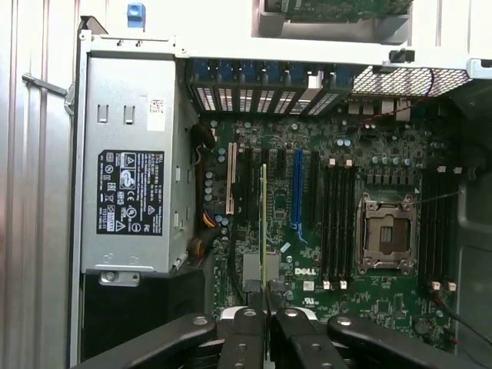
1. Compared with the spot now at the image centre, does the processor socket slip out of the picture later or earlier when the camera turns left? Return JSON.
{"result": "earlier"}
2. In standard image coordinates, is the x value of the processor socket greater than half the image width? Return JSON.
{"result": "yes"}
